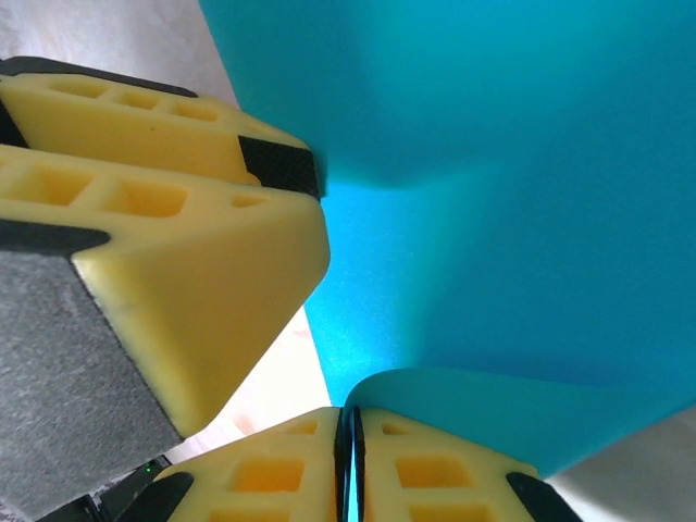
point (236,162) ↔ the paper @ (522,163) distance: 58 mm
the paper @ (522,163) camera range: 64 mm
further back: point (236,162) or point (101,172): point (236,162)
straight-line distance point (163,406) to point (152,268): 22 mm
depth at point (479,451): 69 mm
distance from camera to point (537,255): 68 mm
